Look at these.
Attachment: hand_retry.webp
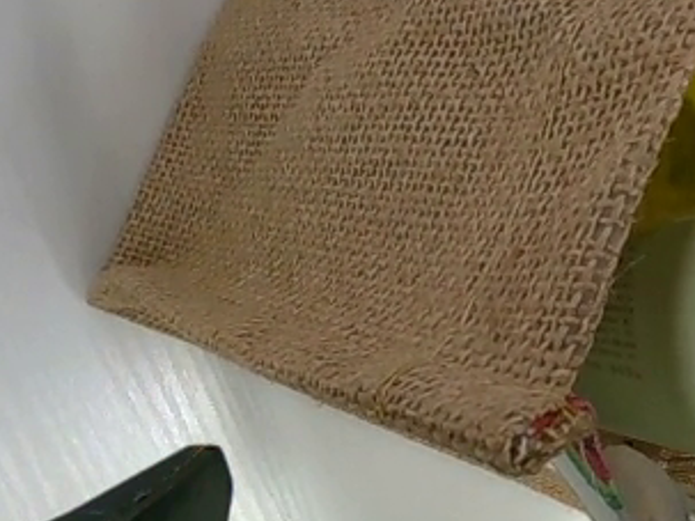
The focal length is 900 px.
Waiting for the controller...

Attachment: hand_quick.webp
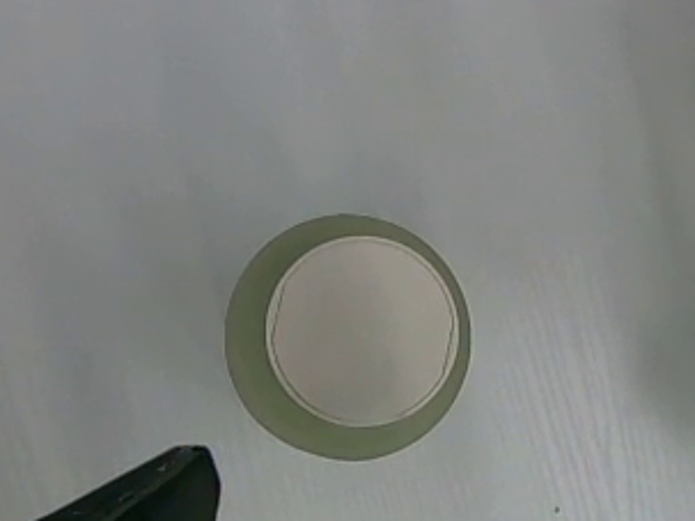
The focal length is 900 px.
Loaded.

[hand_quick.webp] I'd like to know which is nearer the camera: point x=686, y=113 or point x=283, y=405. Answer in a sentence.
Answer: The closer one is point x=283, y=405.
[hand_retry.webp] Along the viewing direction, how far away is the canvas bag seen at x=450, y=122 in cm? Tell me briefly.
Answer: Roughly 13.7 cm.
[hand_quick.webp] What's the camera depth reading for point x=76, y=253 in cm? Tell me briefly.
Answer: Maybe 36.3 cm.
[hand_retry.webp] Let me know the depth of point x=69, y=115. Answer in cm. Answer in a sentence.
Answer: That's 21.4 cm.
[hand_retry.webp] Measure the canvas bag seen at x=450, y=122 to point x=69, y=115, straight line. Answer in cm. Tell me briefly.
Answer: About 10.9 cm apart.
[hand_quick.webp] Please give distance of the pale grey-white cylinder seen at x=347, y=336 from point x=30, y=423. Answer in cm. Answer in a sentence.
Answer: It's about 18.7 cm.
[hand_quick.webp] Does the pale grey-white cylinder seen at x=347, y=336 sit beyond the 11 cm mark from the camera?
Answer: yes
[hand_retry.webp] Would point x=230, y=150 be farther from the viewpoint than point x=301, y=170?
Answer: yes
